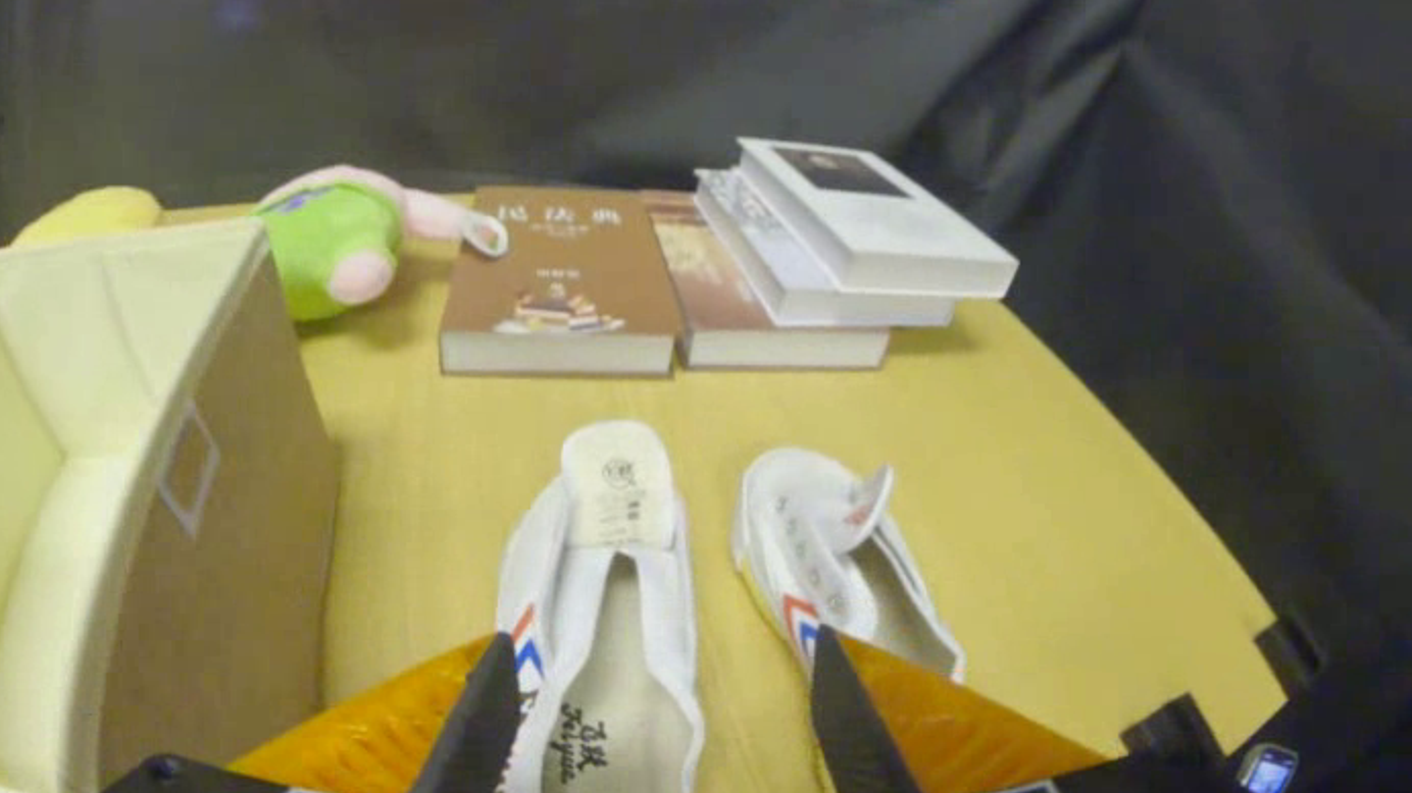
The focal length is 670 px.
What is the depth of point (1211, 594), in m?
0.349
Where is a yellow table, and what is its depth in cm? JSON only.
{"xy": [1051, 524], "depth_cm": 40.4}
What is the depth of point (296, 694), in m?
0.217
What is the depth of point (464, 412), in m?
0.429
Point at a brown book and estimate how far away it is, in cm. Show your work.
Position in the image: (558, 284)
Edges: (449, 282), (672, 282)
Apparent size = 672 − 449 = 223 px
Real size ≈ 17.6 cm
Depth = focal length × real size ÷ apparent size = 670 × 17.6 ÷ 223 = 52.9 cm
